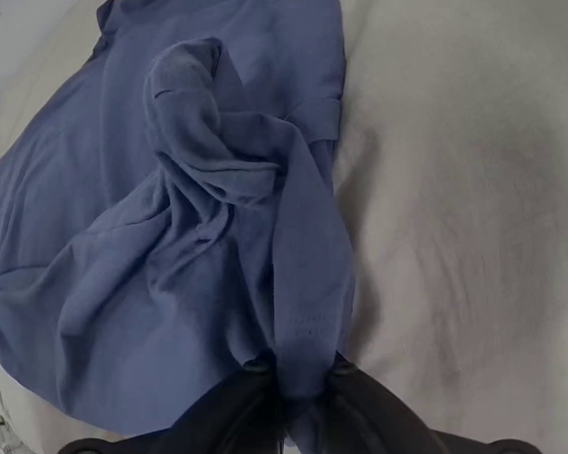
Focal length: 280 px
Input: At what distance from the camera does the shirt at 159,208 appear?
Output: about 13.2 cm
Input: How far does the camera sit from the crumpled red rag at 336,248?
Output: no crumpled red rag visible
